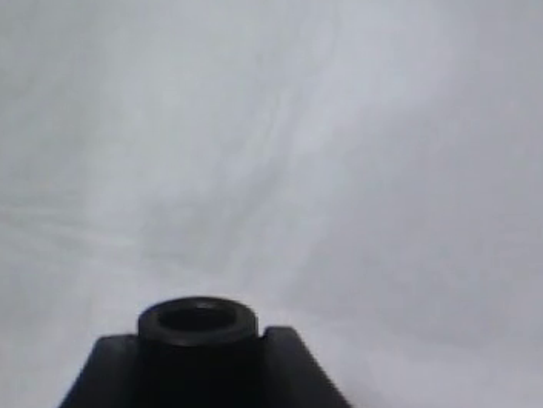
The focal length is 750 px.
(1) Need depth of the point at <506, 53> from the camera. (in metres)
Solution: 0.227 m
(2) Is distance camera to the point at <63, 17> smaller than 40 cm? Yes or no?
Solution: Yes
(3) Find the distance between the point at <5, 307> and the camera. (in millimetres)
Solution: 209 mm
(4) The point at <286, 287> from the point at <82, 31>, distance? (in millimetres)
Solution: 94 mm
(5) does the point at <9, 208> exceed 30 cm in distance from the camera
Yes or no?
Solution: No
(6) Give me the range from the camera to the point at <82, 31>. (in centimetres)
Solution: 21.1 cm
